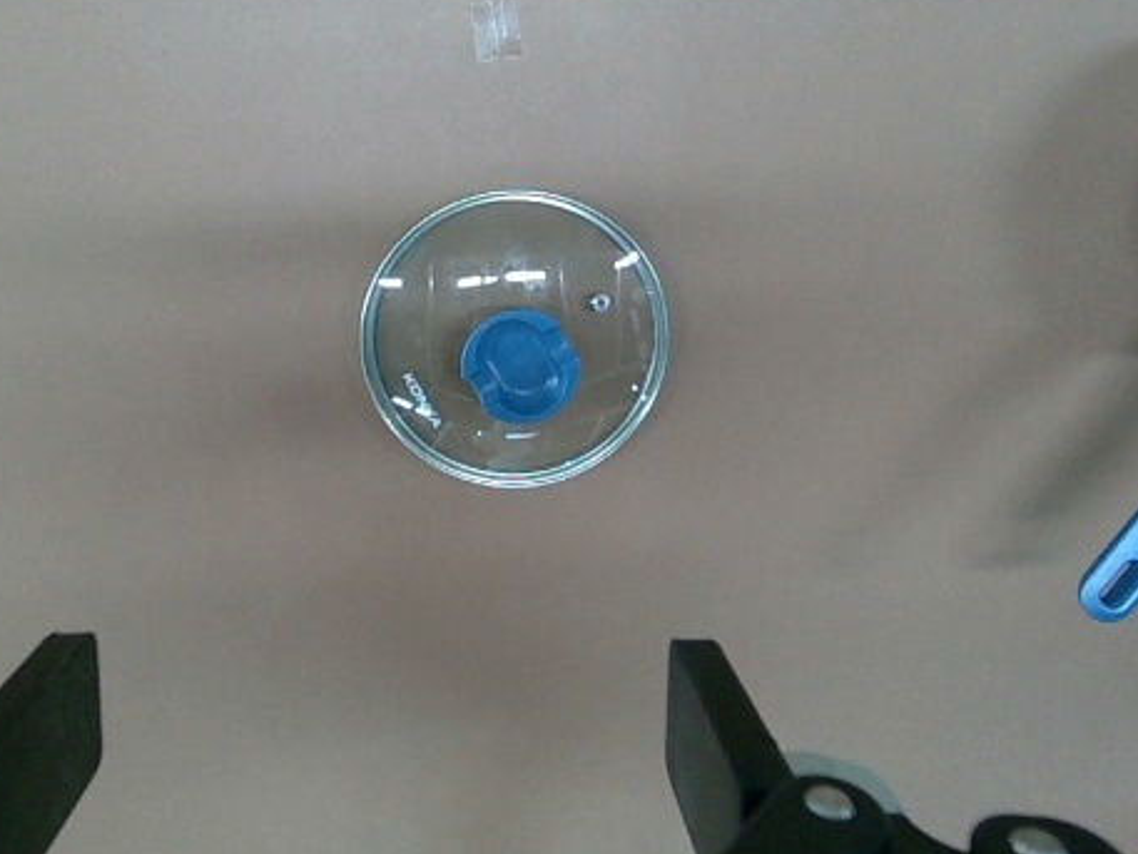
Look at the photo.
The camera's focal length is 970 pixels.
Q1. Is the lid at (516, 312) more likely than the blue knob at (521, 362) to fit entirely within the robot hand?
A1. No

Q2. Is it a mistake to think the lid is smaller in real life than the blue knob?
A2. Yes

